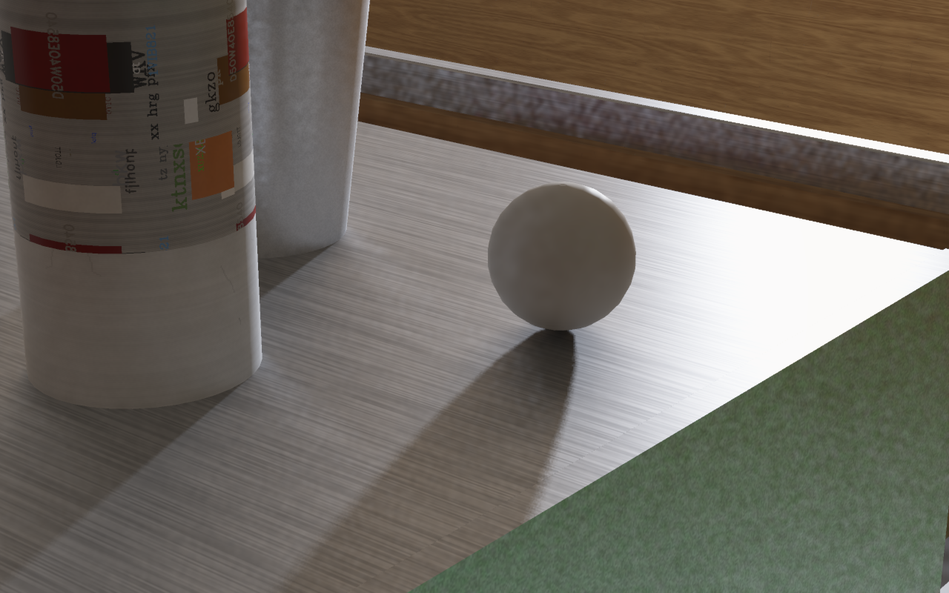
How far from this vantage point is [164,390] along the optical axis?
0.442 meters

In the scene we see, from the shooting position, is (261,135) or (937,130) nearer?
(261,135)

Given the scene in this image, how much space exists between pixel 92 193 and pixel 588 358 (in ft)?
0.441

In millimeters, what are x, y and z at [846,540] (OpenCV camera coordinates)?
(106, 70, 520)

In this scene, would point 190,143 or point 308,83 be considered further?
point 308,83

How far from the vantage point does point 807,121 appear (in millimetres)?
3769

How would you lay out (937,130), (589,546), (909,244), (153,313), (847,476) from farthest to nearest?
(937,130) → (909,244) → (847,476) → (153,313) → (589,546)

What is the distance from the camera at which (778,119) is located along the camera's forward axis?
3.816 m

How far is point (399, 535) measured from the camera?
381 mm

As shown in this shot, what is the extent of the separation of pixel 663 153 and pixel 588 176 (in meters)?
0.143

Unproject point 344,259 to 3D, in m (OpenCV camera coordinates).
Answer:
(-0.039, -0.011, 0.545)

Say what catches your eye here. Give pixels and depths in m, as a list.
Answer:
- ball (561,256): 0.467 m

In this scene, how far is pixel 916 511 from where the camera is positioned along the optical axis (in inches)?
21.89

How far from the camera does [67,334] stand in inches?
17.26

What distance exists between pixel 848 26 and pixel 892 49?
106 millimetres

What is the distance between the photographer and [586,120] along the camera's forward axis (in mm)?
782

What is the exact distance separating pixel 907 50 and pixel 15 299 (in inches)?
127.83

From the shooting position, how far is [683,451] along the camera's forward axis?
0.433 meters
